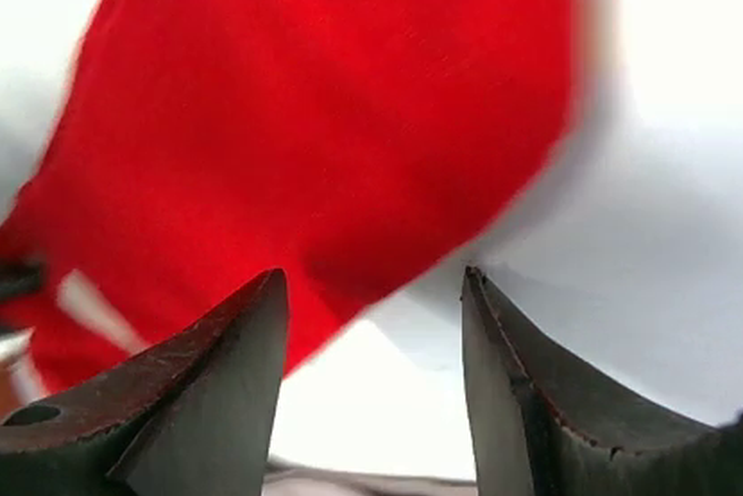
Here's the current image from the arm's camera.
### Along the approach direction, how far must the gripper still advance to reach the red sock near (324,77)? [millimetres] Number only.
20

